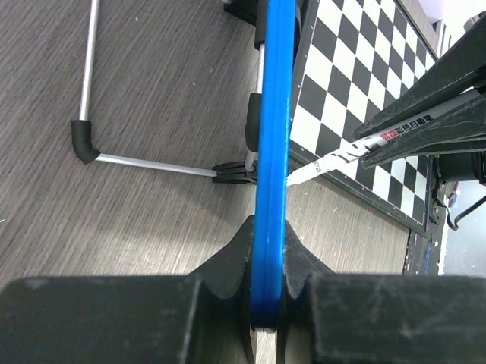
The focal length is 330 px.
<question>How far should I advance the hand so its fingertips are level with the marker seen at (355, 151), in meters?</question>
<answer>Roughly 0.052m ahead of the tips.</answer>
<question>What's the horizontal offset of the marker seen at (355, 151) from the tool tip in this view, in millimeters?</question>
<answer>50mm right or so.</answer>
